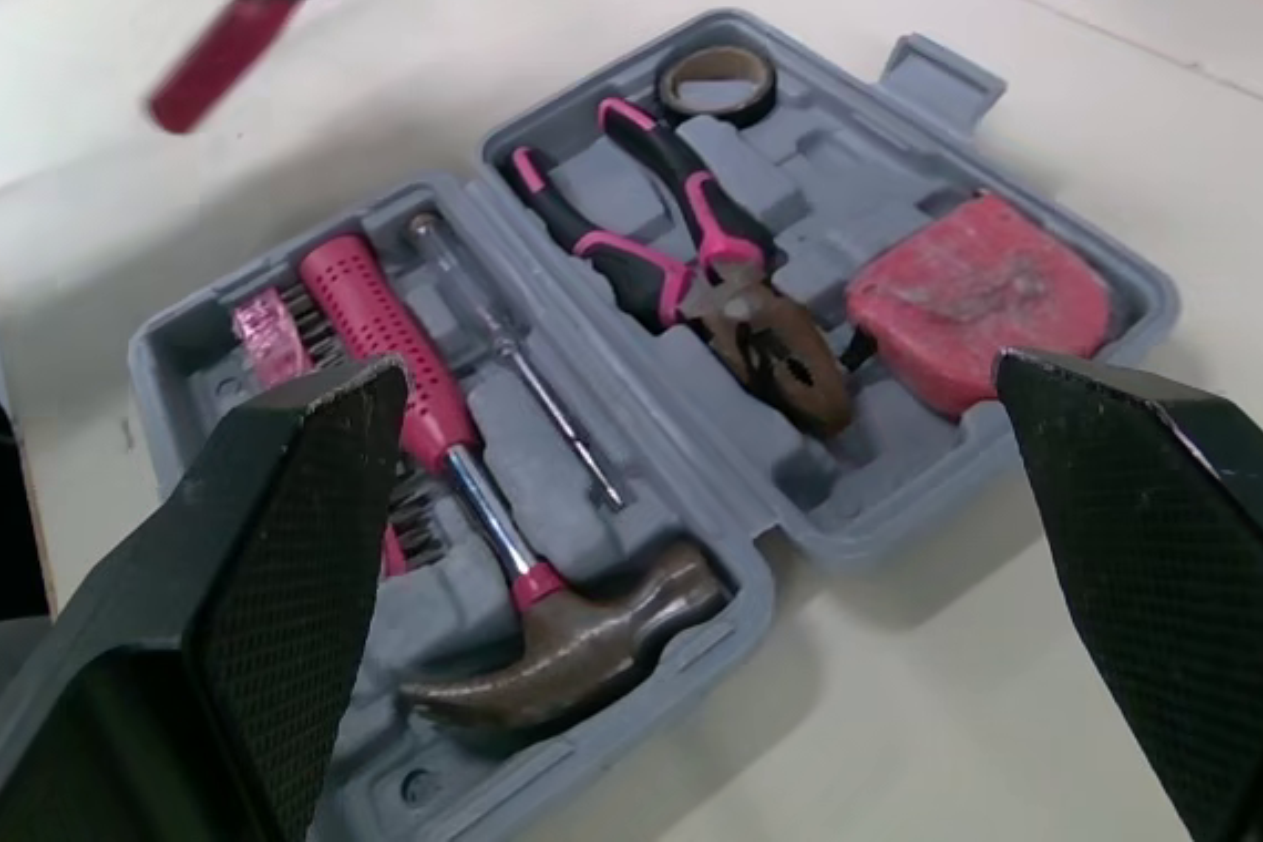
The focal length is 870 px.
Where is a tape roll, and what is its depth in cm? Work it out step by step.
Location: (712, 72)
Edge pixels: (661, 73), (775, 90)
Apparent size = sqrt((775 - 661)**2 + (90 - 73)**2) = 115 px
Actual size ~ 4.3 cm
Distance from the camera = focal length * actual size / apparent size = 870 * 4.3 / 115 = 32.5 cm
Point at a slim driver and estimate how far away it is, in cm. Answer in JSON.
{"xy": [528, 377], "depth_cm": 24.4}
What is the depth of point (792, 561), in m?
0.212
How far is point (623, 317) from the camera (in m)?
0.250
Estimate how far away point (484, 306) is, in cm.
26.7
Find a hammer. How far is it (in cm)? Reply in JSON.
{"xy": [448, 466], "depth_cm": 23.2}
